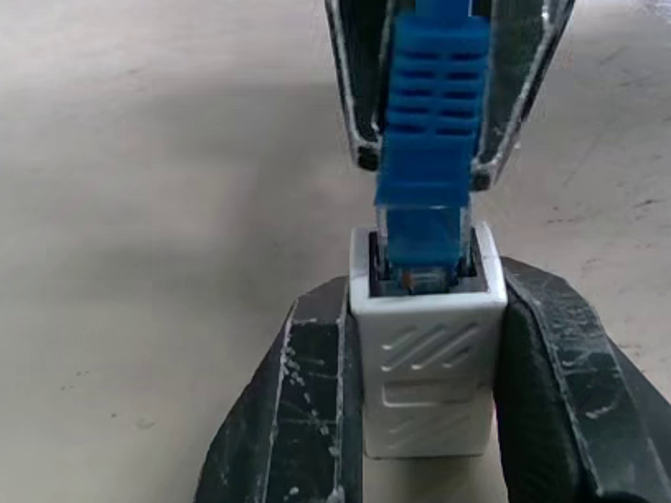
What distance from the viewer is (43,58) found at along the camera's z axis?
7.76 inches

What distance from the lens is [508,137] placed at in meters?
0.07

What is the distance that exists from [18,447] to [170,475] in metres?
0.02

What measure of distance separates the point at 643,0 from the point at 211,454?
0.755 ft

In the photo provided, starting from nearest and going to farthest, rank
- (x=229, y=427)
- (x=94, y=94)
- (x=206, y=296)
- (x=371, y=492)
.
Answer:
(x=229, y=427), (x=371, y=492), (x=206, y=296), (x=94, y=94)

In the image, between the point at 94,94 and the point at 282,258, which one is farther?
the point at 94,94

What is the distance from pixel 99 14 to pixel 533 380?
8.16 inches

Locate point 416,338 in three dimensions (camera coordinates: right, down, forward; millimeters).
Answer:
(11, 11, 84)

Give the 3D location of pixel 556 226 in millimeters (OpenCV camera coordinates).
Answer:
(45, -5, 131)

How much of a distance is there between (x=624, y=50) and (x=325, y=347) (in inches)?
6.62

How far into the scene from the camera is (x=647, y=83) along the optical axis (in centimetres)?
17.9

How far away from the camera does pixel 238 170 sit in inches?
5.85

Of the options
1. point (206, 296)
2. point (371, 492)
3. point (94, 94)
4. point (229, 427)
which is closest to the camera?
point (229, 427)

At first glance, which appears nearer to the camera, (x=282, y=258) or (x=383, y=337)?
(x=383, y=337)

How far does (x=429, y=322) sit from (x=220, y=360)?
41 mm

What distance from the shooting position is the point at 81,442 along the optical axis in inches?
3.85

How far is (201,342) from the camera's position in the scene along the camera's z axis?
0.365 ft

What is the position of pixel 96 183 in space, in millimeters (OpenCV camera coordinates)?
(-53, -15, 147)

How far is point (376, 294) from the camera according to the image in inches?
3.40

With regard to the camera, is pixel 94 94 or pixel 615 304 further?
pixel 94 94

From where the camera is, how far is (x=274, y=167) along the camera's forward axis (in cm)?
14.9

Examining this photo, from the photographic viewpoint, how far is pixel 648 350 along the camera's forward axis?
0.11m

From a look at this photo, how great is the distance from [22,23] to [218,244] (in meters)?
0.14
